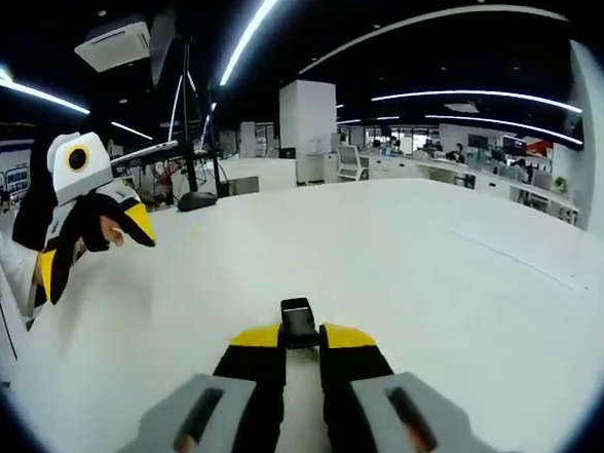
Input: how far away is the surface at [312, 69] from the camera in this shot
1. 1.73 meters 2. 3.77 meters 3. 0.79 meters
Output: 2. 3.77 meters
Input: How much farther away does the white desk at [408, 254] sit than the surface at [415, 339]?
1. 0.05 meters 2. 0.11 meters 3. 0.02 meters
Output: 2. 0.11 meters
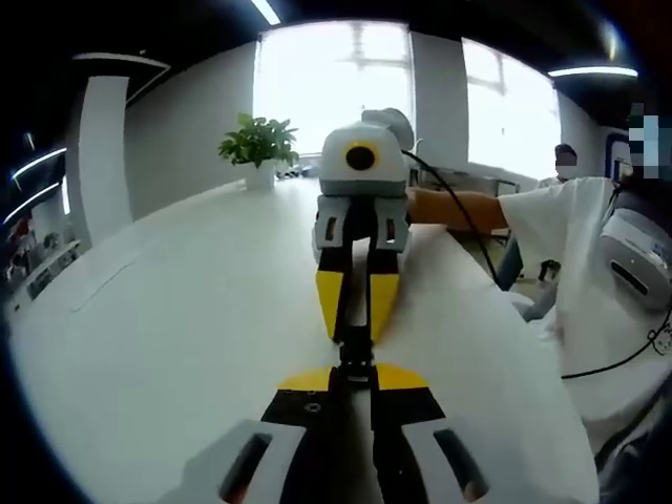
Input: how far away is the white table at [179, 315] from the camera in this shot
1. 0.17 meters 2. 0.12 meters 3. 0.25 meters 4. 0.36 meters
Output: 1. 0.17 meters
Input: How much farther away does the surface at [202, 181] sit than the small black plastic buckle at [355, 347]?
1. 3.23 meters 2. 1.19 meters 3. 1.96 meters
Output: 3. 1.96 meters
